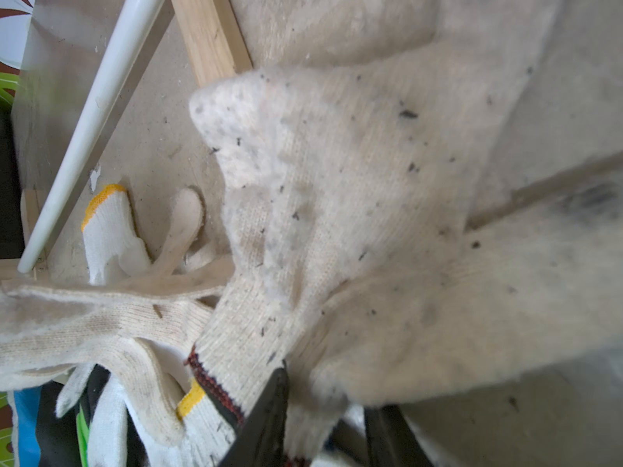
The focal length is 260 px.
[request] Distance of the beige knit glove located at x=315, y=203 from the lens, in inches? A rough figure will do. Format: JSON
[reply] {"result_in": 3}
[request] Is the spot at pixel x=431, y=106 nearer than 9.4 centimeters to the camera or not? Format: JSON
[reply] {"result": true}
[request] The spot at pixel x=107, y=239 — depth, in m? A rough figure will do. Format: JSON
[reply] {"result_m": 0.22}
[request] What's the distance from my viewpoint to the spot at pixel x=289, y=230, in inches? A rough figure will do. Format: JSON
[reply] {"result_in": 3}
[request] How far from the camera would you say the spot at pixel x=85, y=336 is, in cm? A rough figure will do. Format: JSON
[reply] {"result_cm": 15}
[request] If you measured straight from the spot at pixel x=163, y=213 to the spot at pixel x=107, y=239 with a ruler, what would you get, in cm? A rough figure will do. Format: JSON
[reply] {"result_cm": 7}
